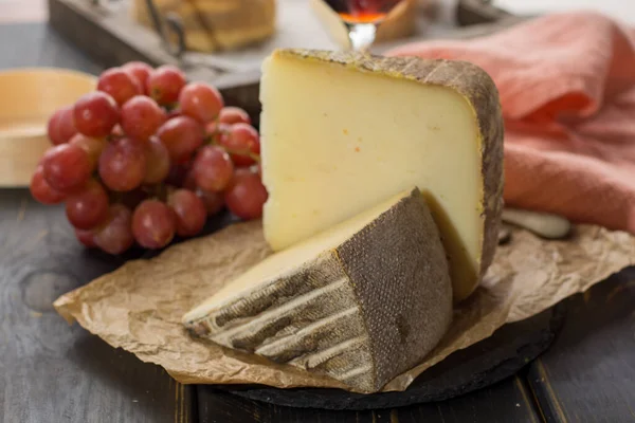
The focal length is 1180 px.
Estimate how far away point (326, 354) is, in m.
0.520
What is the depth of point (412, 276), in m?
0.524
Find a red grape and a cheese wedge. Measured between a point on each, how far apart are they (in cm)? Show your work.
Red grape: at (123, 165), depth: about 59.2 cm
Cheese wedge: at (342, 297), depth: about 50.5 cm
Gap across the image: about 12.4 cm
Depth gap = 59.2 - 50.5 = 8.7 cm
Distance = sqrt(gap across the image^2 + depth gap^2) = sqrt(12.4^2 + 8.7^2) = 15.1 cm
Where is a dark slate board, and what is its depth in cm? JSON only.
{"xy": [433, 380], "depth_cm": 52.5}
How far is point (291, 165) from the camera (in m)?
0.580
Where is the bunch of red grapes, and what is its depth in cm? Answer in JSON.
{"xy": [149, 160], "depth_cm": 61.0}
